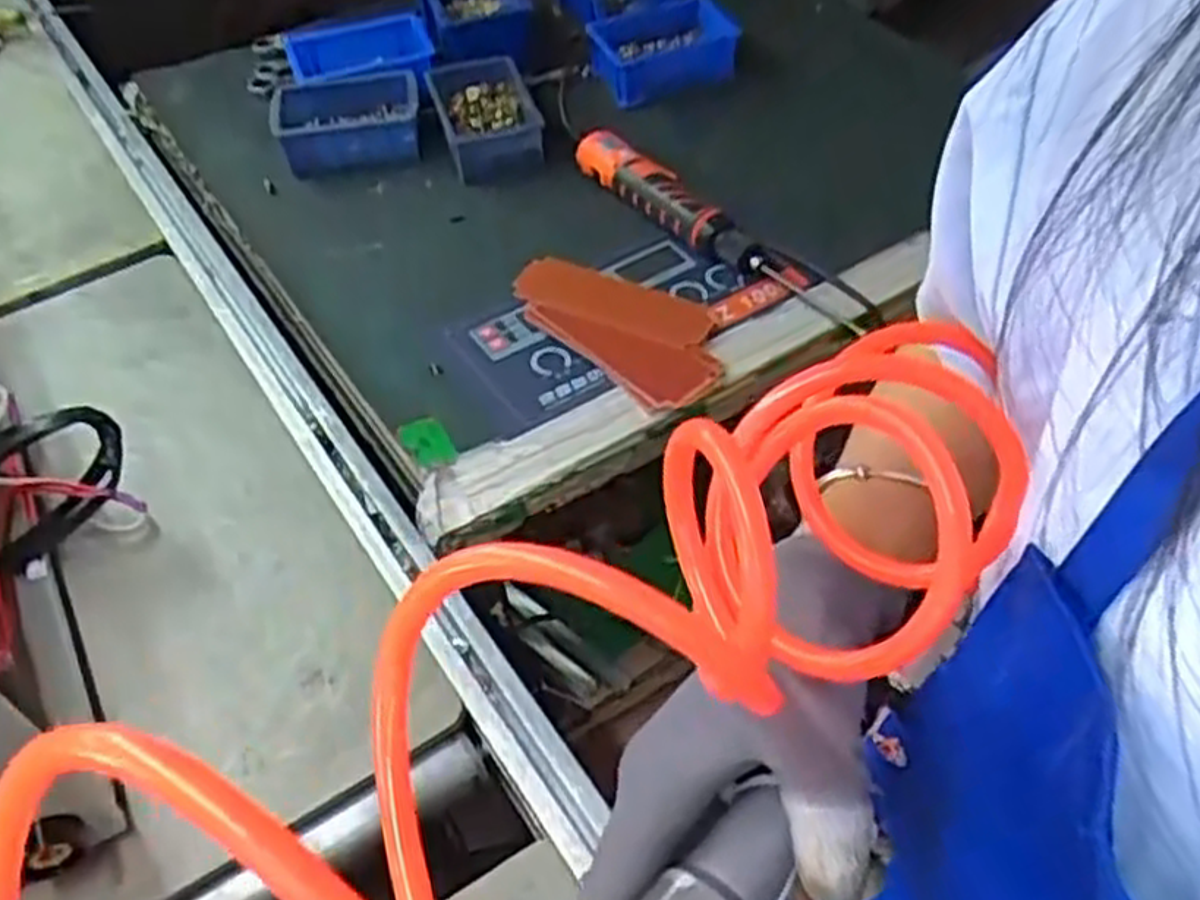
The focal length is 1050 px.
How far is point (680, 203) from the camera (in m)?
0.959
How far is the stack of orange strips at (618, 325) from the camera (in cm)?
89.2
